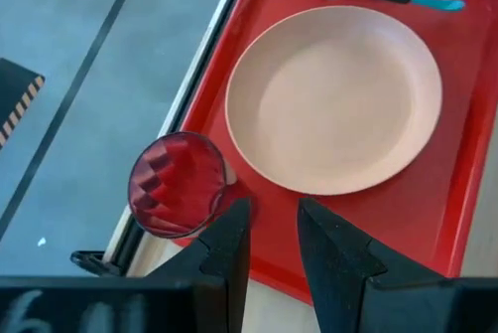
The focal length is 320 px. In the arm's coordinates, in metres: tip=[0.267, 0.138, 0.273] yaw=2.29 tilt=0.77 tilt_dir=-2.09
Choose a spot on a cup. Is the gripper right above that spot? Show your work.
Cup: at (178, 185)
Where the gripper would land: (333, 261)
Gap right in the image ≈ -0.125 m
Gap up in the image ≈ 0.062 m
Image right, in the arm's axes = (cos(yaw), sin(yaw)) = (cos(2.29), sin(2.29)) = (-0.659, 0.752)
Image up, in the arm's axes = (-sin(yaw), cos(yaw)) = (-0.752, -0.659)
Move = gap right × image right + gap up × image up = -0.125 × (-0.659, 0.752) + 0.062 × (-0.752, -0.659) = (0.036, -0.135) m
Goal = tip + move = (0.267, 0.138) + (0.036, -0.135) = (0.303, 0.003) m
Length of the move = √(0.036² + (-0.135)²) = 0.140 m
Lined up (within 0.02 m)? 0.140 ≥ 0.02, so no
